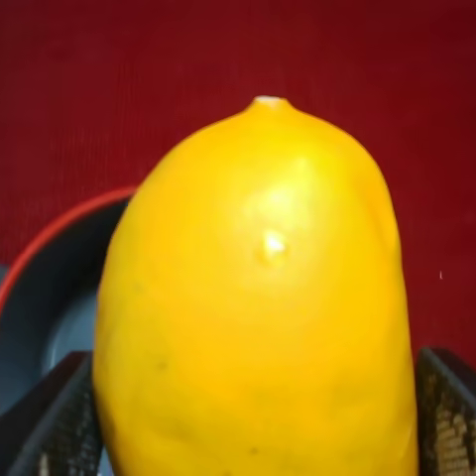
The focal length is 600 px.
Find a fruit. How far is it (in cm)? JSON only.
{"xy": [253, 354], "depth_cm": 8.5}
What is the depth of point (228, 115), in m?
0.346
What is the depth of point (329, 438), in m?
0.088
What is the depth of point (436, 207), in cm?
33.6
